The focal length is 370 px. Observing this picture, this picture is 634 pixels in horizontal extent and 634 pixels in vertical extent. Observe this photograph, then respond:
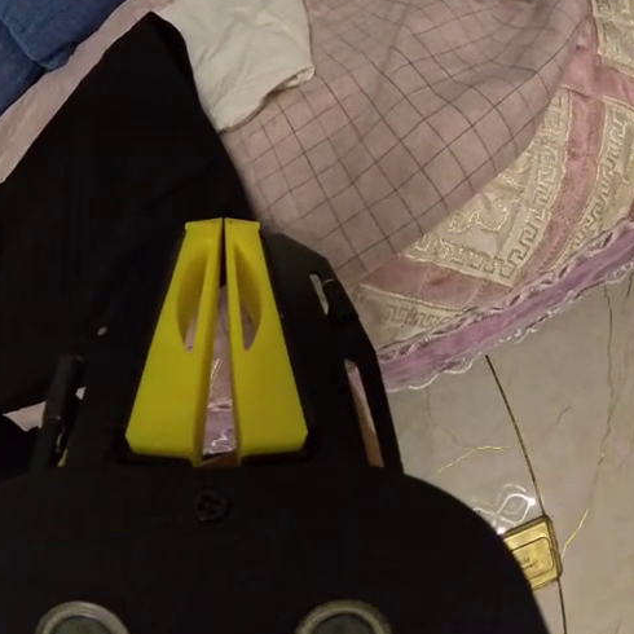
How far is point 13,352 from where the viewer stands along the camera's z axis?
16.37 inches

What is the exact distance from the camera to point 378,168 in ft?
0.946

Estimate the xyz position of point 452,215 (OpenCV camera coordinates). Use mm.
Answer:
(120, -83, 304)

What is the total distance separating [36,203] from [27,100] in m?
0.681

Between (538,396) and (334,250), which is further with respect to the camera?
(538,396)

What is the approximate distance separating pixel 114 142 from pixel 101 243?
0.453 feet

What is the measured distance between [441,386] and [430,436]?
5.97 inches

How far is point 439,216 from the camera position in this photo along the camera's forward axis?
285 mm

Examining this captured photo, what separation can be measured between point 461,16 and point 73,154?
1.775ft

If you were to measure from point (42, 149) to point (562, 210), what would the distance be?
0.741 m

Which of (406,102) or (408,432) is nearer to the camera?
(406,102)

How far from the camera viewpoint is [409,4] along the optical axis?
11.67 inches

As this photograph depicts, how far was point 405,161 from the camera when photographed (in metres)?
0.278

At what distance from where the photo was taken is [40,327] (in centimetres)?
40.0

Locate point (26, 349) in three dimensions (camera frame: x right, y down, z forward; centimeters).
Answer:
(-39.4, 6.7, 40.6)

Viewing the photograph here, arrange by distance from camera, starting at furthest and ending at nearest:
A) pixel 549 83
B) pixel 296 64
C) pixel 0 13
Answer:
1. pixel 0 13
2. pixel 296 64
3. pixel 549 83

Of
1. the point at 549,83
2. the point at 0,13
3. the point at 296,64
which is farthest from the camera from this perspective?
the point at 0,13

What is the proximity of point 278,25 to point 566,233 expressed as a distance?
1.358 ft

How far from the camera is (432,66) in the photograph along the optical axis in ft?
0.914

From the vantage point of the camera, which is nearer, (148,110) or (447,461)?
(148,110)

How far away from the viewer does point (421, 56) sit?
0.920 feet

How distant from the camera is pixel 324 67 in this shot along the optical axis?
0.339 m

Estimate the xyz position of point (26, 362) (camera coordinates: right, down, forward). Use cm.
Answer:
(-38.9, 8.5, 40.2)
